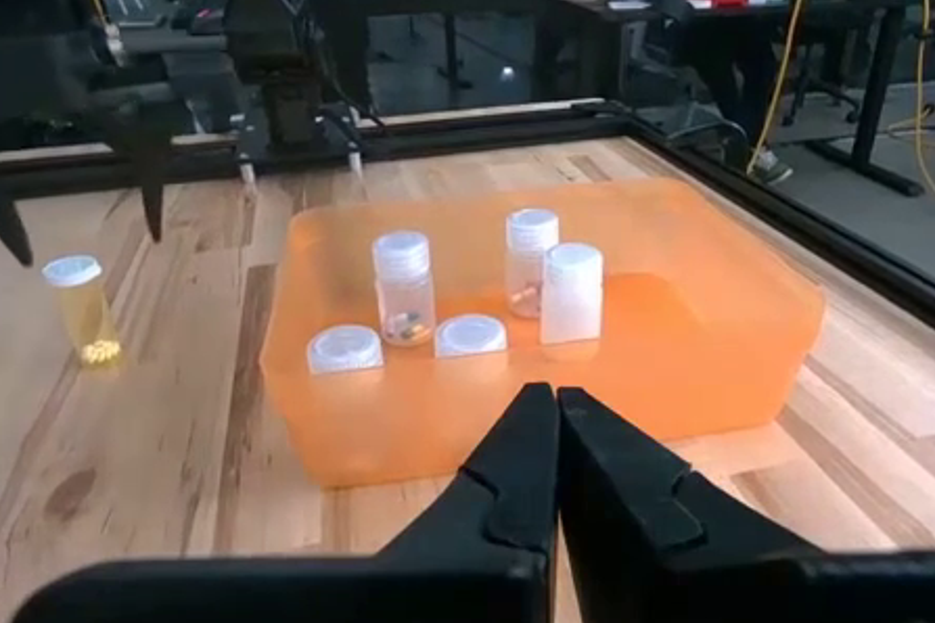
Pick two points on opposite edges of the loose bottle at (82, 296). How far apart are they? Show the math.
Physical span ~ 6.5 cm
Endpoints: (66, 256), (109, 361)
Span in pixels = sqrt((109 - 66)**2 + (361 - 256)**2) = 113 px
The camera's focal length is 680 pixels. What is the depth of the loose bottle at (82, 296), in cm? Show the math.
Distance = focal length * physical span / span in pixels = 680 * 6.5 / 113 = 39.1 cm
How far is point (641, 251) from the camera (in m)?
0.47
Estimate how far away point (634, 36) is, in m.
2.77
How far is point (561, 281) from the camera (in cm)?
36.6
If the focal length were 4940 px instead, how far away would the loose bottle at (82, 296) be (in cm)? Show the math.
Distance = focal length * physical span / span in pixels = 4940 * 6.5 / 113 = 284.2 cm
